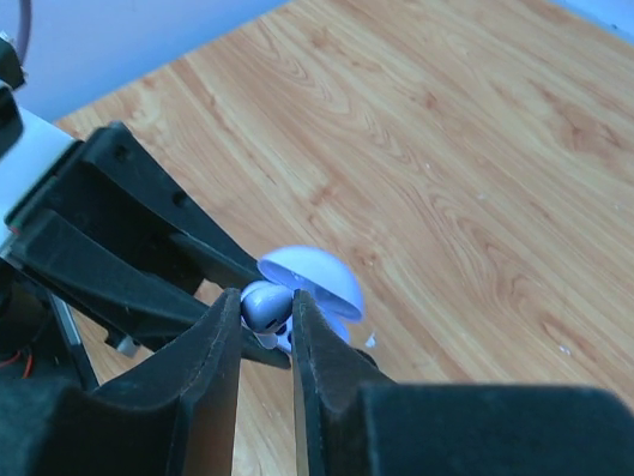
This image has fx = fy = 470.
Query: Looking at this photo, what's the depth of the spot at (439, 97)? Reply in plain English.
Result: The spot at (439, 97) appears at a camera distance of 563 mm.
Query: Looking at this photo, what's the depth of the spot at (418, 131)? Reply in plain English.
Result: The spot at (418, 131) appears at a camera distance of 538 mm.
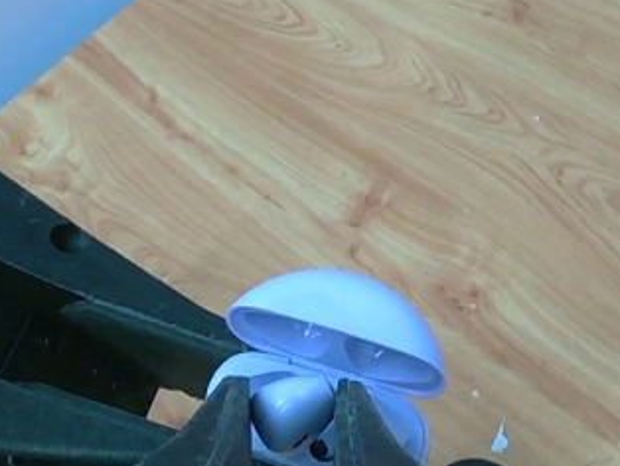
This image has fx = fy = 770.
Query: Looking at this photo, what's the depth of the spot at (127, 56)? Reply in plain English.
Result: The spot at (127, 56) appears at a camera distance of 627 mm.
Query: Looking at this photo, what's the depth of the spot at (378, 151)? Reply in plain English.
Result: The spot at (378, 151) appears at a camera distance of 496 mm.
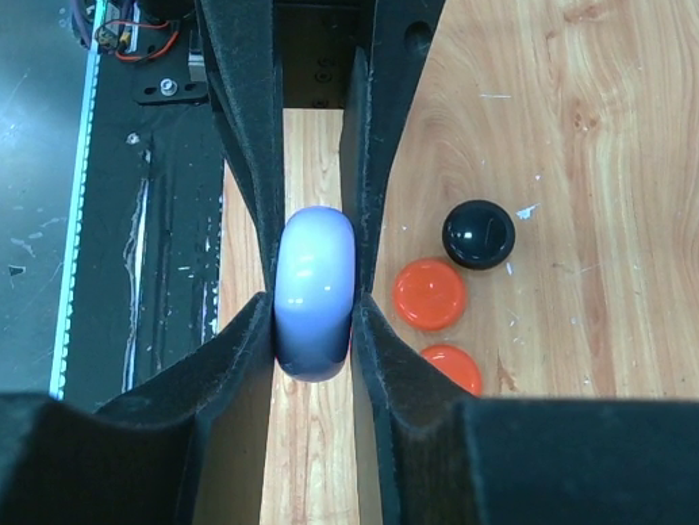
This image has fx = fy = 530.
Query: Looking at this photo, what's the depth of the spot at (517, 524)? Reply in plain English.
Result: The spot at (517, 524) appears at a camera distance of 31 mm.
Query: Looking at this photo, what's the depth of the spot at (406, 276)? Reply in plain English.
Result: The spot at (406, 276) appears at a camera distance of 359 mm.
